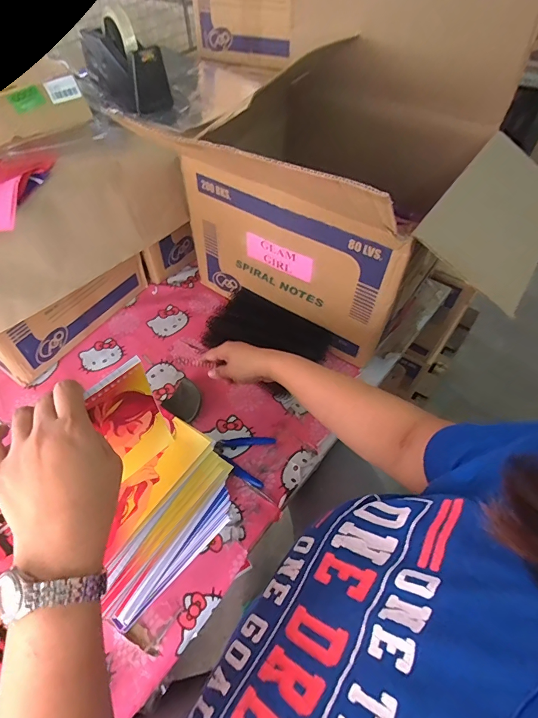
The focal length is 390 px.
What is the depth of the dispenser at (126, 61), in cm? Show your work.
Opposite edges: (84, 29), (166, 112)
True span ≈ 20.9 cm
Span in the image = sqrt((166 - 84)^2 + (112 - 29)^2) = 117 px
Depth = focal length * true span / span in the image = 390 * 20.9 / 117 = 69.7 cm
